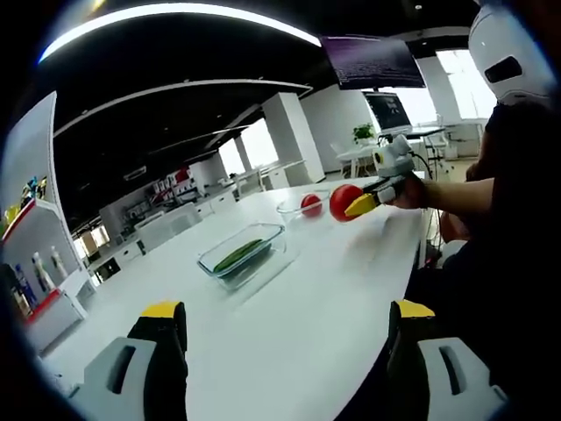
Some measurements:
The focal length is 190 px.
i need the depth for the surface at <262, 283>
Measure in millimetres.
about 330 millimetres

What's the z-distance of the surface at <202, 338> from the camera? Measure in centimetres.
about 22.2 centimetres

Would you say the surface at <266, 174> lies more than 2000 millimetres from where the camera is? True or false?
true

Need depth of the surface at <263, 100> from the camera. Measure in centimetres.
about 417.5 centimetres

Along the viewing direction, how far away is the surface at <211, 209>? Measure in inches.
about 96.3 inches

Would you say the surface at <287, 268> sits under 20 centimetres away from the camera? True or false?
false

